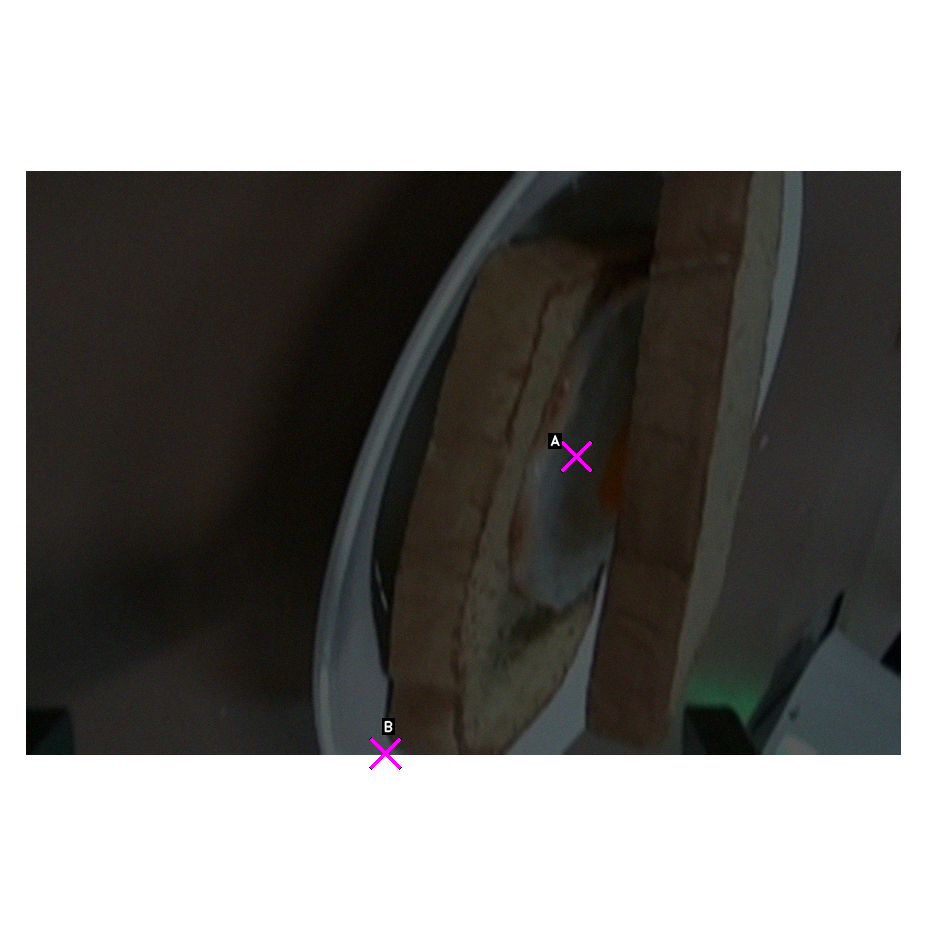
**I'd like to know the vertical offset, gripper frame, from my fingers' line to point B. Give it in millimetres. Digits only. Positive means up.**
-44

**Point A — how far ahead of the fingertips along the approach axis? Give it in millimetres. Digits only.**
82

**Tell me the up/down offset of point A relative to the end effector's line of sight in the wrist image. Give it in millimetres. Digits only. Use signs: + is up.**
+28

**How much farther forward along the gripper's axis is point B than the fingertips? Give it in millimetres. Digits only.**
77

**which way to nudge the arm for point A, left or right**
right

